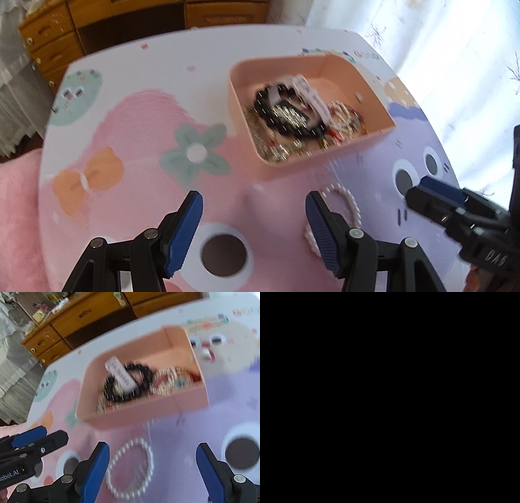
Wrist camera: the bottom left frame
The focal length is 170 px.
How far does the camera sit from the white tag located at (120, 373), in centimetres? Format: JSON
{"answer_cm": 22.1}

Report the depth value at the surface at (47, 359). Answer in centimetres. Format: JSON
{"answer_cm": 115.1}

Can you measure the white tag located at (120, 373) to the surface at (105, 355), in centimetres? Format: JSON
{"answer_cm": 8.7}

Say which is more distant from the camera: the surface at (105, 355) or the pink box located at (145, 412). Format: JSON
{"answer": "surface at (105, 355)"}

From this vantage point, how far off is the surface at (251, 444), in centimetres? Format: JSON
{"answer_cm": 13.8}

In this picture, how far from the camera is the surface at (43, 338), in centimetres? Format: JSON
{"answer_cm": 98.4}

